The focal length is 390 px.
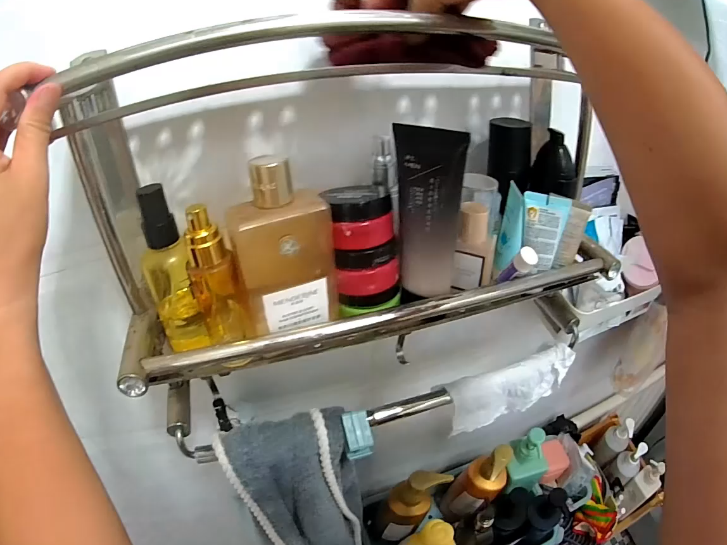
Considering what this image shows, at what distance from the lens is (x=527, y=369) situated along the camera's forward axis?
409 millimetres

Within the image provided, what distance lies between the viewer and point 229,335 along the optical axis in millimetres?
285

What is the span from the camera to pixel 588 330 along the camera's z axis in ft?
1.598

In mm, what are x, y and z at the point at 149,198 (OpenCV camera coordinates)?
(-149, -56, 243)

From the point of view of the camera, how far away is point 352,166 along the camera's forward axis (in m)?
0.373

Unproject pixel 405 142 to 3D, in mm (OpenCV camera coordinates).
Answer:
(33, -96, 277)

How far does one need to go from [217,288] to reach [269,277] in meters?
0.039

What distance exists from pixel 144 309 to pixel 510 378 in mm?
382

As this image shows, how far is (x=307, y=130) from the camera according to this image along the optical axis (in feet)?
1.116

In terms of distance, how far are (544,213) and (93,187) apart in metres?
0.377

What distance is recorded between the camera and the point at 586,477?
61.1 centimetres

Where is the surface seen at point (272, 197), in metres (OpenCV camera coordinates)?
(-0.059, -0.050, 0.252)

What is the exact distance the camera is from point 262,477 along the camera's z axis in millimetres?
335

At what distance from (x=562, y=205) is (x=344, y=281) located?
0.215m

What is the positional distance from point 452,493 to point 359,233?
515 mm

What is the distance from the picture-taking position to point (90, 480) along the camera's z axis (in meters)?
0.143

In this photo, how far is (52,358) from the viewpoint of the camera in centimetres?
37.1

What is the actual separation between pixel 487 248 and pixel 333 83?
200 mm
